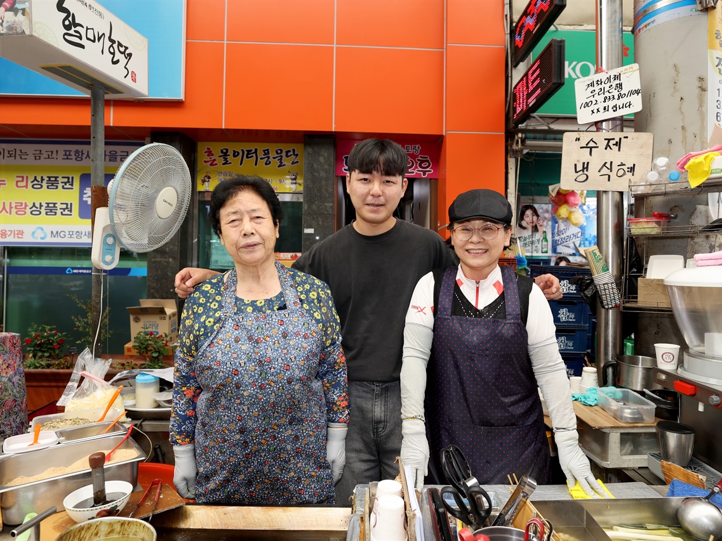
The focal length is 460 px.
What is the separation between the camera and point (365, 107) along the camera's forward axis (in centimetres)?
565

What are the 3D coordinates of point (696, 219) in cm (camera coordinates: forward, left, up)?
(277, -207, 32)

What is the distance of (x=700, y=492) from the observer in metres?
1.43

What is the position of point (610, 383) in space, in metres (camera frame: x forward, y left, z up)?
(2.95, -1.63, -0.74)

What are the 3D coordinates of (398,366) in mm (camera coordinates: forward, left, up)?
(2270, -187, -477)

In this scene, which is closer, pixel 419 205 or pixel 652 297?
pixel 652 297

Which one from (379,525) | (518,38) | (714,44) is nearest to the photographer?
(379,525)

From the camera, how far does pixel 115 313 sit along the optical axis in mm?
6280

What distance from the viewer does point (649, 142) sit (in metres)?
2.67

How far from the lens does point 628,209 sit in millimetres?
3680

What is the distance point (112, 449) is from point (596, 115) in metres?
3.22

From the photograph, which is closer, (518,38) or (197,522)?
(197,522)

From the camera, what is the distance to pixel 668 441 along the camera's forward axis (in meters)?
1.78

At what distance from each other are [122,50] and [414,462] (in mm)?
2946

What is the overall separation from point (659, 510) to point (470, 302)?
964 millimetres

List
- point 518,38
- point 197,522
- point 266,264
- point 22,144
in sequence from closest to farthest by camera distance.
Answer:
point 197,522
point 266,264
point 518,38
point 22,144

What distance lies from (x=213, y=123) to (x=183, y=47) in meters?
0.93

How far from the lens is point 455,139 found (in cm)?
552

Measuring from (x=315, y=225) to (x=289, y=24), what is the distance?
2.46 m

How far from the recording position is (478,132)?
551cm

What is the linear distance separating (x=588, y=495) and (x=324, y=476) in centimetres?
99

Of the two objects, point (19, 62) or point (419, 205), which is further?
point (419, 205)

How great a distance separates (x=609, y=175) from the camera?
2.74 m
